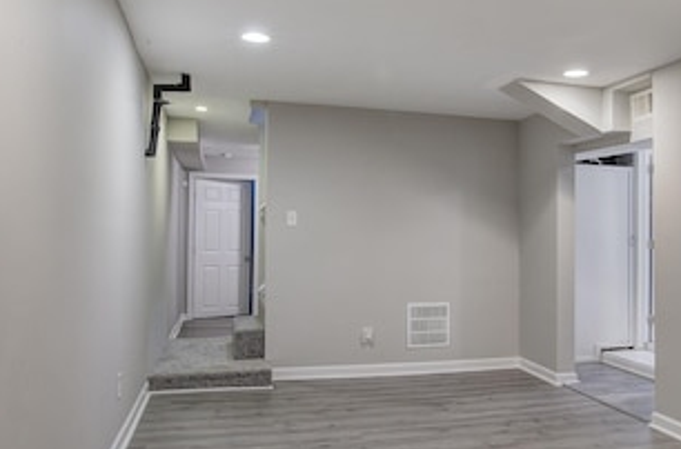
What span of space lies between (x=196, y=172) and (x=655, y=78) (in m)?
6.99

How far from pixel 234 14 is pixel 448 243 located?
10.0 ft

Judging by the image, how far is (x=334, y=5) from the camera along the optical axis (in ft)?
9.66

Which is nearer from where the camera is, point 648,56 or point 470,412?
point 648,56

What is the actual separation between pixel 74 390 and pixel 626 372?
16.1 feet

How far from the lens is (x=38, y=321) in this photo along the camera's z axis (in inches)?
74.5

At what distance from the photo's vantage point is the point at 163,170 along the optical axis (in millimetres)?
5863

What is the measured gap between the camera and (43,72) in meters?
1.92

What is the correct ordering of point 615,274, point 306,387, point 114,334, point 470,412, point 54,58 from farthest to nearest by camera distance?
point 615,274
point 306,387
point 470,412
point 114,334
point 54,58

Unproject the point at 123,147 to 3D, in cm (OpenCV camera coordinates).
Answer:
(-116, -42, 339)

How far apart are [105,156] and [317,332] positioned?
280cm

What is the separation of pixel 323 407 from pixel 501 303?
2.16m

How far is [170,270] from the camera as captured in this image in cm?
722

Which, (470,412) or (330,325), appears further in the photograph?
(330,325)

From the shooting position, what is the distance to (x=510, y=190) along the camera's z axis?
18.2 feet

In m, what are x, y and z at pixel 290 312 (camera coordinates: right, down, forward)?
(-0.40, 0.79, 5.17)

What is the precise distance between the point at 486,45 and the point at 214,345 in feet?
14.0

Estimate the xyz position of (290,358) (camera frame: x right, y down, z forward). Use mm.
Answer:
(-400, 1206, 5179)

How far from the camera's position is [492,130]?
5543mm

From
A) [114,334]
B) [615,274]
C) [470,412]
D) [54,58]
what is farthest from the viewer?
[615,274]

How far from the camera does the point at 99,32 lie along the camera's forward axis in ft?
8.87

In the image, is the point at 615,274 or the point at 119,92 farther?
the point at 615,274

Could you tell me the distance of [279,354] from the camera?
5.17 meters
